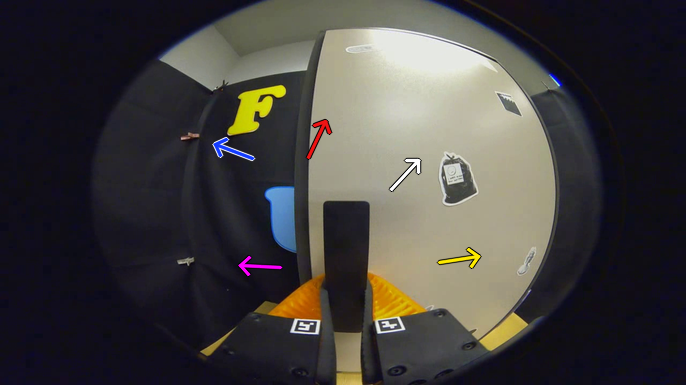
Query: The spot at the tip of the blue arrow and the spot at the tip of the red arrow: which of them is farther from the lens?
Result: The spot at the tip of the blue arrow
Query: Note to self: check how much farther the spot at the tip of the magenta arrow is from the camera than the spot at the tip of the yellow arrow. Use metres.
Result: 0.474m
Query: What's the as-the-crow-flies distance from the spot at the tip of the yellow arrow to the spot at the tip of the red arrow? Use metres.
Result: 0.186m
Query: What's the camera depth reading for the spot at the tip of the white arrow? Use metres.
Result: 0.112m
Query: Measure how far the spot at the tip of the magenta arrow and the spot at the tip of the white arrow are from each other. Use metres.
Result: 0.786m
